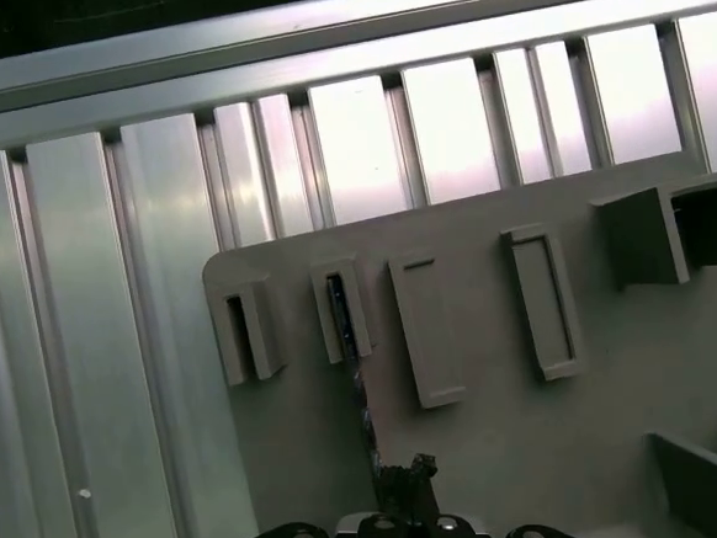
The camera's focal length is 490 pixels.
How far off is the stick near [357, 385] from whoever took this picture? 18.1 cm
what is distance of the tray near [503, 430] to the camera 19.3 cm
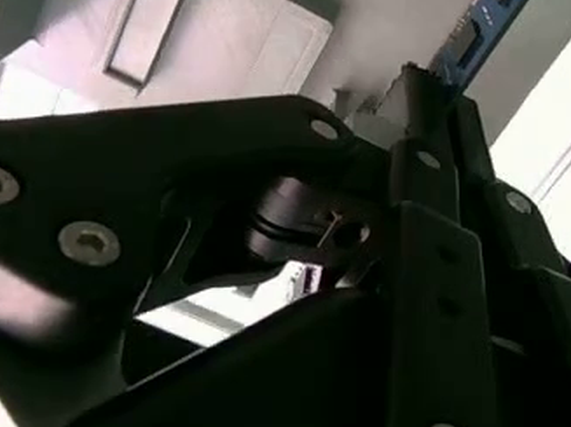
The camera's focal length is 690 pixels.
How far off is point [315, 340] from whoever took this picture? 8.2 cm
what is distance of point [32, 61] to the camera 25.6 cm
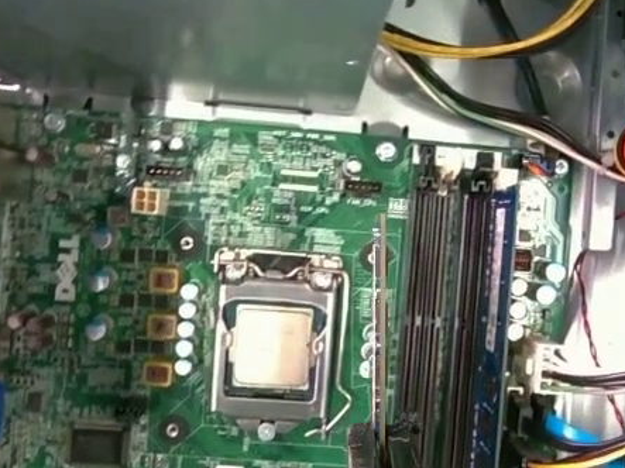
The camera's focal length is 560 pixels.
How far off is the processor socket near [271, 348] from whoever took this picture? 22.1 cm
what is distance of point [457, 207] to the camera 22.0 cm
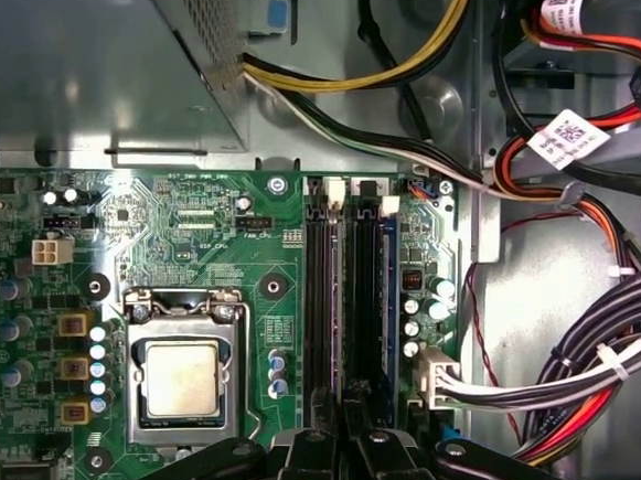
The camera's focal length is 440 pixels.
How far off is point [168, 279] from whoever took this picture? 18.4 cm
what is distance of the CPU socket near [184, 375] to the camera 18.0 cm
